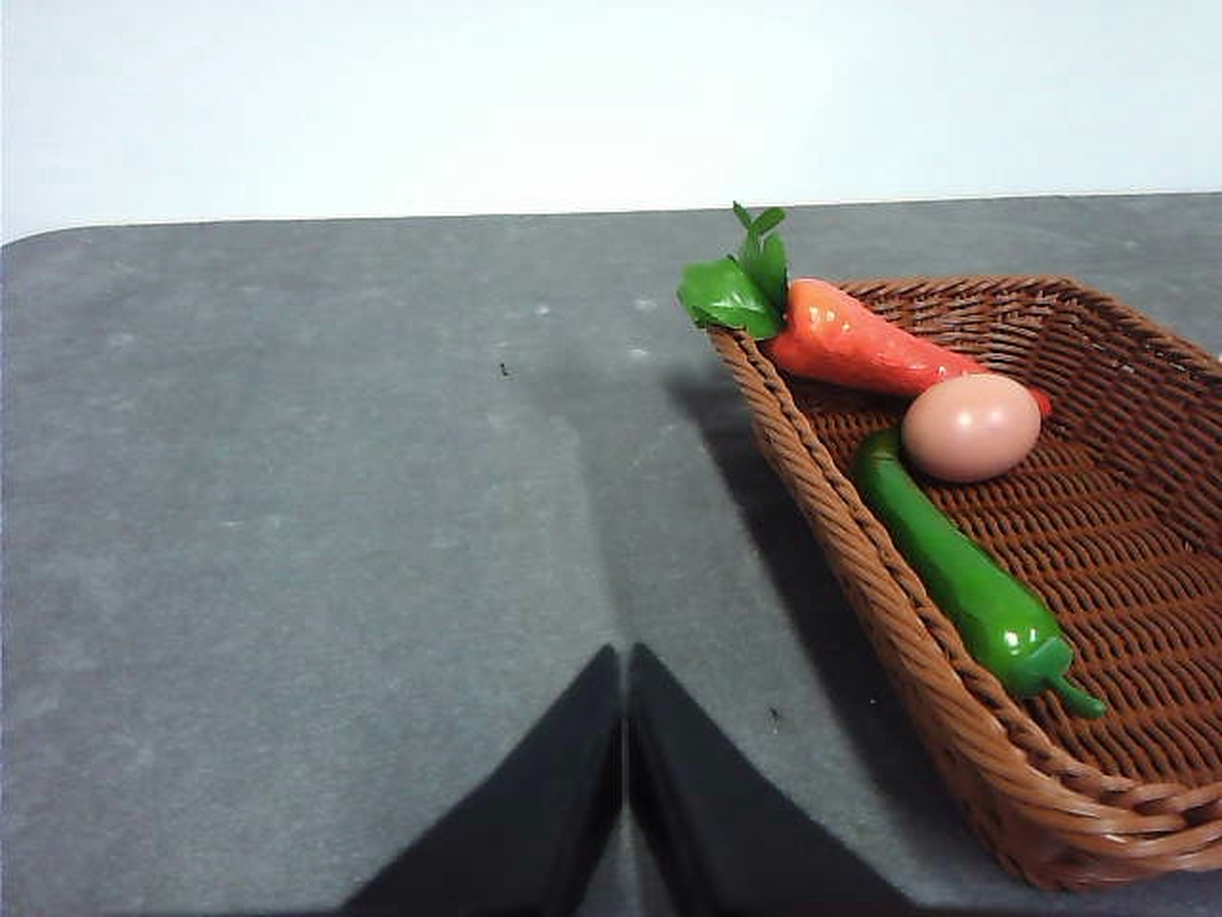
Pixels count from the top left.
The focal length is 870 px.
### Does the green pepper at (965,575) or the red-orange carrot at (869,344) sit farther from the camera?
the red-orange carrot

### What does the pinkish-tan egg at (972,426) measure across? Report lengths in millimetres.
roughly 53mm

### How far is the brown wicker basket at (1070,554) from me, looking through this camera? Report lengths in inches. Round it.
roughly 13in

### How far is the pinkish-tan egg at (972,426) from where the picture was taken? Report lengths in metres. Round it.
roughly 0.35m

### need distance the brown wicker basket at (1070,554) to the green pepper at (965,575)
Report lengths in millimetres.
roughly 83mm

